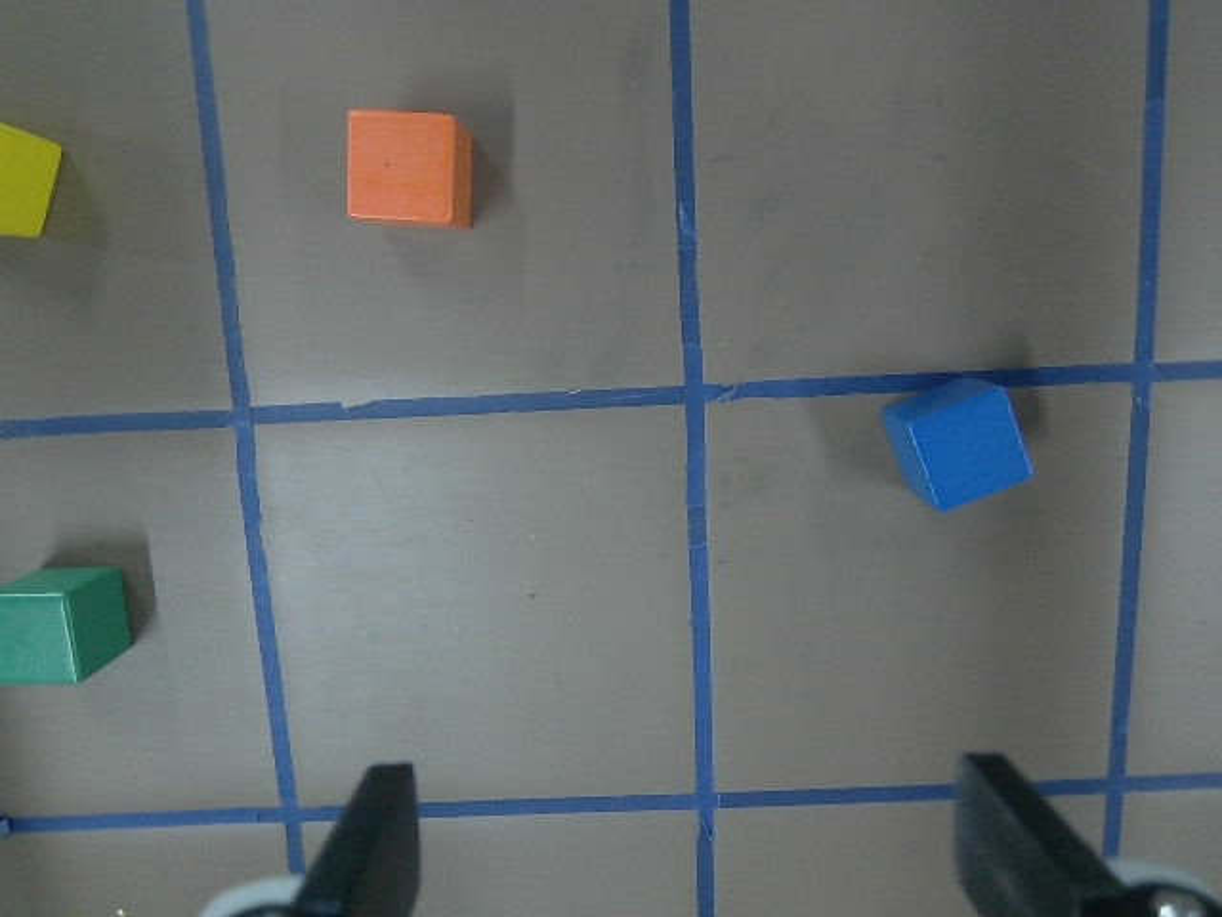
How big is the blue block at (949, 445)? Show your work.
Physical size ≈ 6.1 cm
Opposite edges: (899, 465), (1017, 420)
Size in the image = √((1017 - 899)² + (465 - 420)²) = 126 px
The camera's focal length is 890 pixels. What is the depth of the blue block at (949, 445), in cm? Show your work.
Distance = focal length · physical size / size in the image = 890 · 6.1 / 126 = 43.1 cm
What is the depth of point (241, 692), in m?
0.510
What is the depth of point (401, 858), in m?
0.136
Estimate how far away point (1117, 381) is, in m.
0.467
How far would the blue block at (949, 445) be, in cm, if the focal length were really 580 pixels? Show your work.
Distance = focal length · physical size / size in the image = 580 · 6.1 / 126 = 28.1 cm
